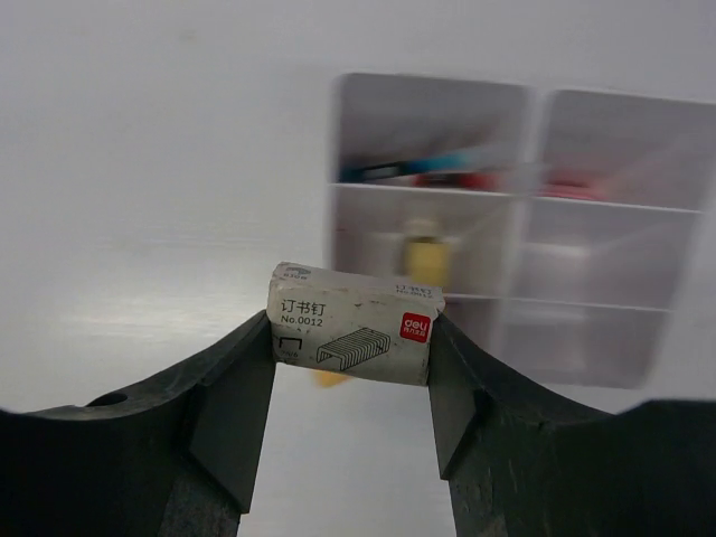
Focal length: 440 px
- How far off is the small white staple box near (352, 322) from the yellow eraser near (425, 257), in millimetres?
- 143 mm
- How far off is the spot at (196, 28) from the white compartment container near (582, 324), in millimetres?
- 372 mm
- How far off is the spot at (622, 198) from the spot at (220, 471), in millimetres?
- 315 mm
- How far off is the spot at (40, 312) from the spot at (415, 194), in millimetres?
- 281 mm
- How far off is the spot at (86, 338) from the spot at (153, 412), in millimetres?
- 299 mm
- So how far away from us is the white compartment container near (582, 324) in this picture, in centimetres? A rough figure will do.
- 32 cm
